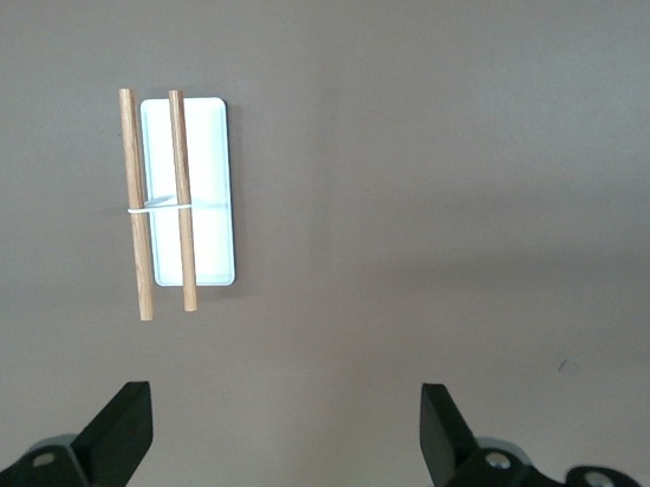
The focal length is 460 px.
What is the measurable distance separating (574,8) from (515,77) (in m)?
0.103

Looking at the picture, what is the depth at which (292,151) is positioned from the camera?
582 mm

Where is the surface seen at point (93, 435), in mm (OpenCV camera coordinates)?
(-59, 49, 115)

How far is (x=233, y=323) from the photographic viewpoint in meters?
0.624

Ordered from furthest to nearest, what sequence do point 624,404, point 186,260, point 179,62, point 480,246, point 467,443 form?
1. point 624,404
2. point 480,246
3. point 179,62
4. point 186,260
5. point 467,443

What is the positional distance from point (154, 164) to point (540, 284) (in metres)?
0.530

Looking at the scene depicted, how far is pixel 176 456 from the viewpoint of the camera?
66.2 cm

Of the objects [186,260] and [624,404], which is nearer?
[186,260]

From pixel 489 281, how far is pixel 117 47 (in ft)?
1.850

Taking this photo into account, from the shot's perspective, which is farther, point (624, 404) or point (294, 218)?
point (624, 404)

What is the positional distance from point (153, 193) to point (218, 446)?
371 mm

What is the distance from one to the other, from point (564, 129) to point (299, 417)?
0.521 meters

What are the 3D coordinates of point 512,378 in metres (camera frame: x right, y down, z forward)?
(0.259, 0.187, 0.639)

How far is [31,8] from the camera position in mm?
549

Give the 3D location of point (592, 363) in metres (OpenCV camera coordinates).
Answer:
(0.368, 0.165, 0.635)

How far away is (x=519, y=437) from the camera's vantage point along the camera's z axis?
65.5cm

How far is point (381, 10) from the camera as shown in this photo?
551mm

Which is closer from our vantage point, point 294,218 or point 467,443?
point 467,443

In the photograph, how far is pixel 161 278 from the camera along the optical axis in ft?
1.992

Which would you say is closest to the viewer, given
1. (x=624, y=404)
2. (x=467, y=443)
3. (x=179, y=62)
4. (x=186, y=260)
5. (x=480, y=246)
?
(x=467, y=443)

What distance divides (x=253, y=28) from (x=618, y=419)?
72.0 centimetres

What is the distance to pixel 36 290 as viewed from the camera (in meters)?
0.616

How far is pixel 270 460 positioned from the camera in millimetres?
662
